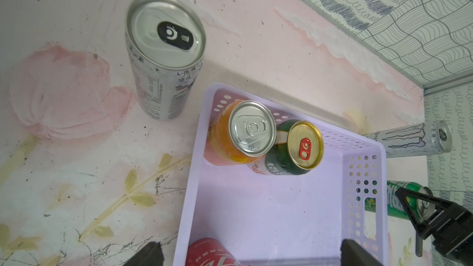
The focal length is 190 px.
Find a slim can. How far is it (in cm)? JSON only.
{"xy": [422, 139], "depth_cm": 33.3}
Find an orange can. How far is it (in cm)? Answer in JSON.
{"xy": [242, 132], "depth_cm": 18.6}
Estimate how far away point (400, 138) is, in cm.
36.2
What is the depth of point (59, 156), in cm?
20.9
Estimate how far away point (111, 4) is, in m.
0.251
